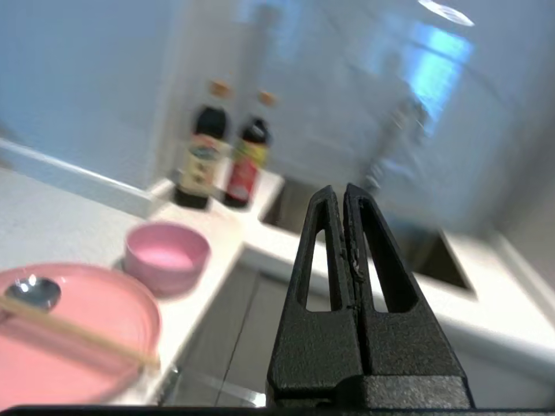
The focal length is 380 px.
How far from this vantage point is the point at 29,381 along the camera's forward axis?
0.341m

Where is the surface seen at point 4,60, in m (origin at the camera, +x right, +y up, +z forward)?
(-0.400, 0.218, 0.584)

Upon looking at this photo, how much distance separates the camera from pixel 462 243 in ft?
3.320

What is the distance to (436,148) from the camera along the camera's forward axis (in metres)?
1.128

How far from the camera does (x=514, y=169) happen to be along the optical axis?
42.61 inches

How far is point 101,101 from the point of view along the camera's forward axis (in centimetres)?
59.3

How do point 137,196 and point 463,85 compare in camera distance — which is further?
point 463,85

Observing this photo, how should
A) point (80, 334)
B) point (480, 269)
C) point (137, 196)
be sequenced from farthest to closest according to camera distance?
point (480, 269) → point (137, 196) → point (80, 334)

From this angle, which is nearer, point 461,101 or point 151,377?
point 151,377

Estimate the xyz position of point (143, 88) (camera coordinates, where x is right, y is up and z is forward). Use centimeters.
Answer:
(-19.8, 17.7, 57.5)

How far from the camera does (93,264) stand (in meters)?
0.522

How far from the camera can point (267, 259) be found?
27.00 inches

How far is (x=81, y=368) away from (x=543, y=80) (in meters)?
1.240

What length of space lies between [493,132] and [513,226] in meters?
0.291

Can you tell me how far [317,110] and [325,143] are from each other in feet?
0.349

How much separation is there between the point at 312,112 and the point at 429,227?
1.626 feet

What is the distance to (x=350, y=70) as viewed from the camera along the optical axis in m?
1.085

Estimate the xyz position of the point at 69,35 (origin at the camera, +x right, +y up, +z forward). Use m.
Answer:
(-0.294, 0.244, 0.555)

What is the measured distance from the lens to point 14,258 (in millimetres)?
489

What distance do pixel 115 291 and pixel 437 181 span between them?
3.308 feet

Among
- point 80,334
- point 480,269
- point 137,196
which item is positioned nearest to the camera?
point 80,334

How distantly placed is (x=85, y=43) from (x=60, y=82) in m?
0.075
